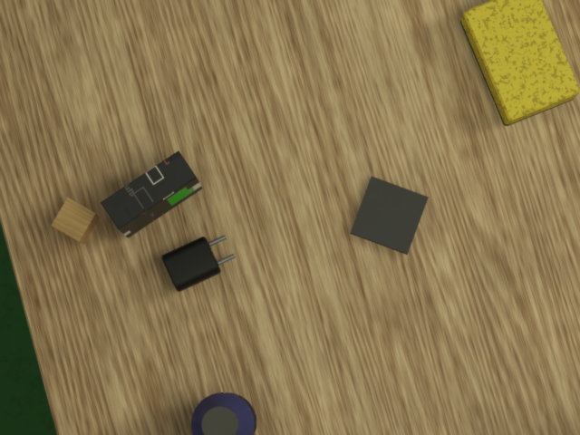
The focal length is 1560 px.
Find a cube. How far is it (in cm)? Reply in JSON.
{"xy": [75, 220], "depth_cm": 140.8}
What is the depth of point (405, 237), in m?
1.422
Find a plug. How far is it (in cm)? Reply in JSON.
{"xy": [193, 263], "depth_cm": 140.6}
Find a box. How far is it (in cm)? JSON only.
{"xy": [151, 195], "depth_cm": 136.3}
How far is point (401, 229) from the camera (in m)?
1.423
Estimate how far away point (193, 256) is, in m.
1.407
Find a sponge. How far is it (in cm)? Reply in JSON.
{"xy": [519, 57], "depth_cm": 141.4}
